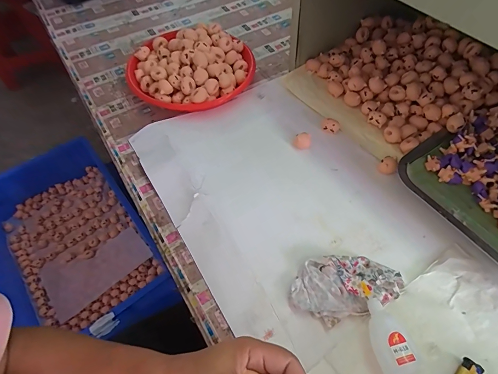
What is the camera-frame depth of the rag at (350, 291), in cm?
38.1
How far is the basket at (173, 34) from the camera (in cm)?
58.0
